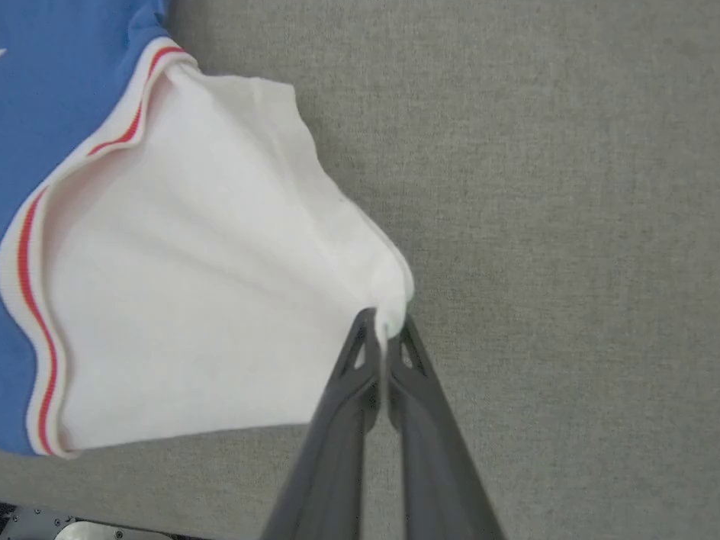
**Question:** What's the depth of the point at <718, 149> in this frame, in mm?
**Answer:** 158 mm.

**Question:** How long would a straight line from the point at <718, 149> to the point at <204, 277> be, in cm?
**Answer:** 23.0 cm.

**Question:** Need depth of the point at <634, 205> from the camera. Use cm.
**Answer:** 15.8 cm.

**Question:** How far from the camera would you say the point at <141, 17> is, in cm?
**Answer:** 17.6 cm.

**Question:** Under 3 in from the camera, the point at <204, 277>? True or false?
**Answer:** False.

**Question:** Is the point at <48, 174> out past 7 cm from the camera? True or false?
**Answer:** True.

